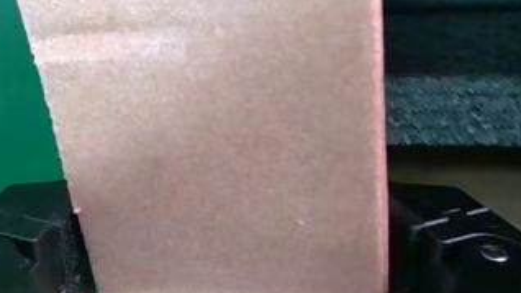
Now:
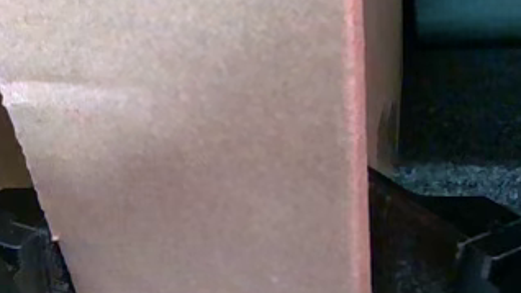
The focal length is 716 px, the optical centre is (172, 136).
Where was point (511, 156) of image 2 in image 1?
[440, 73]
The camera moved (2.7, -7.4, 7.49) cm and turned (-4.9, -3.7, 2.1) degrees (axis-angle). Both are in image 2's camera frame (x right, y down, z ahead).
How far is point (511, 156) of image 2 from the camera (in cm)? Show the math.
Match in image 1: (440, 73)
Lens distortion: small
With the camera's turn undone = (440, 73) rotated by (4.9, 3.7, -2.1) degrees = (494, -3)
Parallax in y = -3 - 156 = -159 px
Pixels from centre = -3 - 136 = -139 px
Depth = (focal length × move down - pixels from centre × move ahead) / parallax = (716 × (-7.4) - (-139) × 7.49) / (-159) = (-5298.4 - (-1041.11)) / (-159) = -4257.29 / (-159) = 26.8 cm
